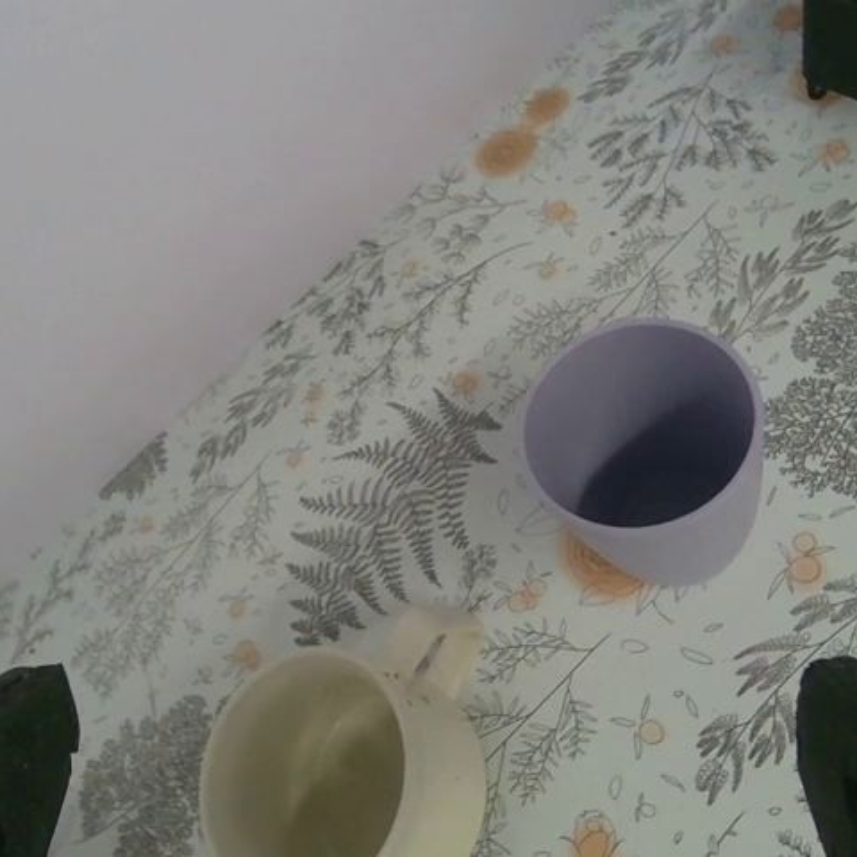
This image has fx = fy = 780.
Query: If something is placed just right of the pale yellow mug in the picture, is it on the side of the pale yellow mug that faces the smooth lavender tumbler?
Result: yes
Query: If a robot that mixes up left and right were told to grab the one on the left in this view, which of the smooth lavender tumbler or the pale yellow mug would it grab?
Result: the smooth lavender tumbler
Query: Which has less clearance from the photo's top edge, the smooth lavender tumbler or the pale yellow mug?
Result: the smooth lavender tumbler
